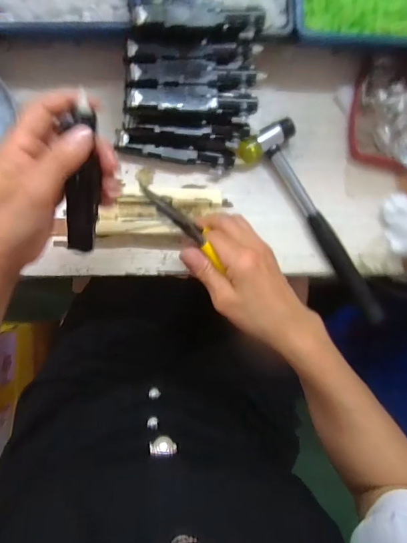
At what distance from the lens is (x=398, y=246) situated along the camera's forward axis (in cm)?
42.2

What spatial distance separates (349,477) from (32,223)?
33.9cm

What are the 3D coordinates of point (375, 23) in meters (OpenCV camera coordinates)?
(0.172, -0.248, 0.382)

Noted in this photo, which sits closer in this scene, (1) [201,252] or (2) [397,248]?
(1) [201,252]

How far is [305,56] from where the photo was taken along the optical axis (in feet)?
1.434

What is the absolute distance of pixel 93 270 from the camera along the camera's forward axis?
1.252 feet

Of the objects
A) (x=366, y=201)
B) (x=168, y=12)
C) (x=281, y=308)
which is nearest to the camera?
(x=281, y=308)

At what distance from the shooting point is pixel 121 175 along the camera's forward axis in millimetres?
389

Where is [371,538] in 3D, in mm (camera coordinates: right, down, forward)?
(119, 189, 270)

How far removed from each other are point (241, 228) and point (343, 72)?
0.254m

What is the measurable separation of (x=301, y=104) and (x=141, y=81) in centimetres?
18.4

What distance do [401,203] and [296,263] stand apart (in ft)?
0.423

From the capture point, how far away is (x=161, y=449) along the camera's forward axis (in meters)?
0.285

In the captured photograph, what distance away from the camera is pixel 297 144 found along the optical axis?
0.423 meters

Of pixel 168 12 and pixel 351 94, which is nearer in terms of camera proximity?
pixel 168 12

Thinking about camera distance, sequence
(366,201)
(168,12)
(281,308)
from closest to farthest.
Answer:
(281,308), (168,12), (366,201)

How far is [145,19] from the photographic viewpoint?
336 millimetres

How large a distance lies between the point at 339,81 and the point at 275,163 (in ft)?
0.430

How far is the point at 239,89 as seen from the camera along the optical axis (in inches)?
14.30

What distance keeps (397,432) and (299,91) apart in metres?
0.362

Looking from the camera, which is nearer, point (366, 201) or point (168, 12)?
point (168, 12)

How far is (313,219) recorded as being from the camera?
405 millimetres

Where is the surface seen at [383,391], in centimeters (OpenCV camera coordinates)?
(31.0, 20.6, 65.7)
